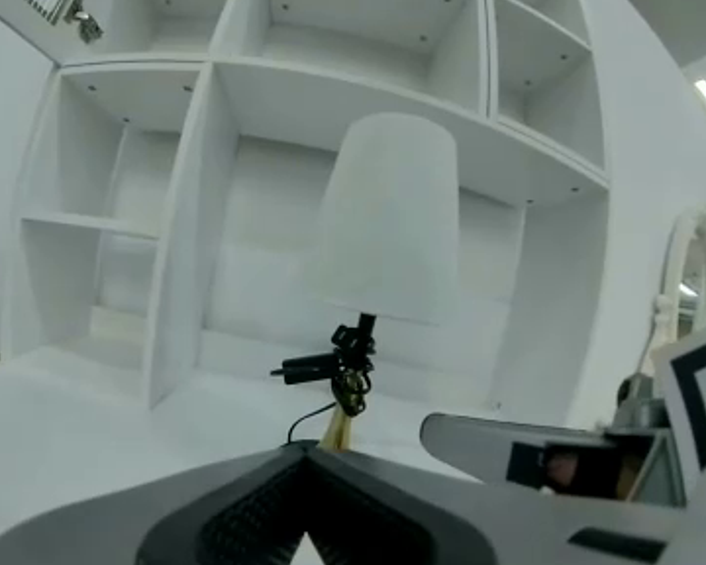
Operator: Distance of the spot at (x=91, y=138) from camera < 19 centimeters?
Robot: no
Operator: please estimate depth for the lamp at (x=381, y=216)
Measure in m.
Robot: 0.225
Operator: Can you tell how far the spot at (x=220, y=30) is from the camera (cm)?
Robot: 31.7
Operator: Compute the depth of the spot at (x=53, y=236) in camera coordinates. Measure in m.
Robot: 0.337
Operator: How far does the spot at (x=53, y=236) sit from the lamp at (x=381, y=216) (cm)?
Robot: 51.9
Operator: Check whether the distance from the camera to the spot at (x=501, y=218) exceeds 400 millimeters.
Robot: yes
